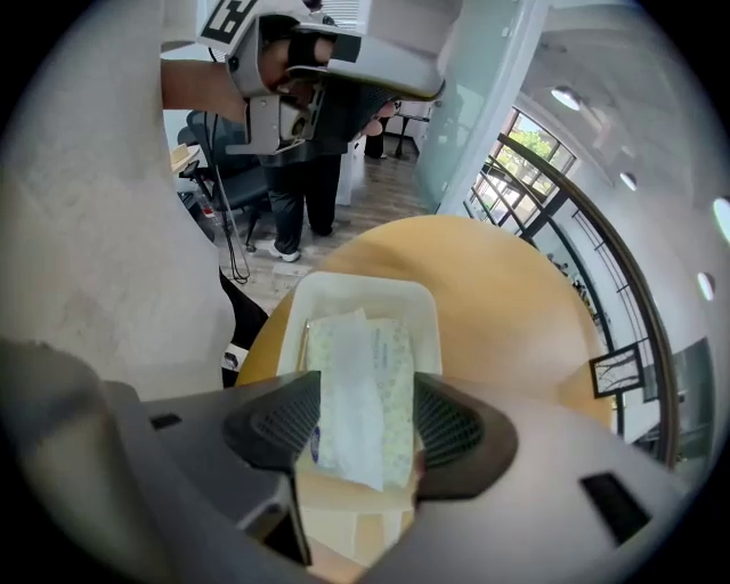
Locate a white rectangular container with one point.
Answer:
[349,288]

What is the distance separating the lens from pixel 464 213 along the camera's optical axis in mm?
1471

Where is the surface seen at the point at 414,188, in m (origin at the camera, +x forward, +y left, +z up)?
(1.771, -0.563, 1.170)

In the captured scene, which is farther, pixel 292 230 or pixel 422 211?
pixel 422 211

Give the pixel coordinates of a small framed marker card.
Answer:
(616,371)

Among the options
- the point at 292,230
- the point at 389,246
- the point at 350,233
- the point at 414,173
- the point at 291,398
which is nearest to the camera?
the point at 291,398

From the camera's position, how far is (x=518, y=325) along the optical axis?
0.25 metres

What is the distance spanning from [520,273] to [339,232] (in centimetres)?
121.1

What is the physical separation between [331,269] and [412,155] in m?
3.00

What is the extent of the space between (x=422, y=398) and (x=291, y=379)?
7.1 cm

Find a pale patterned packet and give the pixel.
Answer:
(375, 354)

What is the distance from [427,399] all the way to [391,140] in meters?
3.65

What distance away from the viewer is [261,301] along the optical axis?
96.8 centimetres

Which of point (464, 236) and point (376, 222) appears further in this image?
point (376, 222)

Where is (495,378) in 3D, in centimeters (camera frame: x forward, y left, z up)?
(20.3, -19.3, -13.2)

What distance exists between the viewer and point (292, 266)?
3.633 ft

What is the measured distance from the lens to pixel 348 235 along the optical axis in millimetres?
1303

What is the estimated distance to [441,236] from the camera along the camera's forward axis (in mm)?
329

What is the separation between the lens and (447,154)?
1213 mm

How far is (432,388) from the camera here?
73 millimetres
